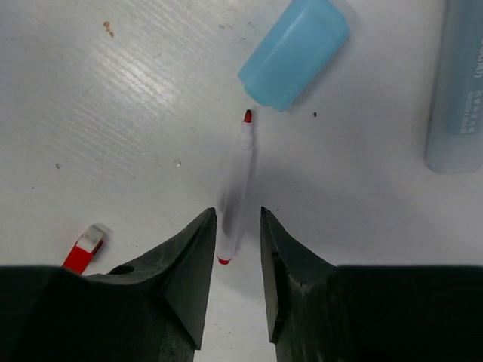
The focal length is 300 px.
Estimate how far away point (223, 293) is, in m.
0.190
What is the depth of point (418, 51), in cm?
11.9
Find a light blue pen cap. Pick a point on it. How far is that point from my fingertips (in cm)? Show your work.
Where the fingertips would meet: pixel (236, 216), depth ≈ 14.9 cm
Light blue pen cap: pixel (311, 29), depth ≈ 10.3 cm
Ahead = object depth - fingertip depth = 10.3 - 14.9 = -4.6 cm
Right of the fingertips ≈ 2.8 cm
Down from the fingertips ≈ -7.1 cm
Straight-line distance = sqrt(ahead^2 + right^2 + down^2) = sqrt((-4.6)^2 + 2.8^2 + (-7.1)^2) = 8.9 cm
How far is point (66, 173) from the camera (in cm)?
15.4
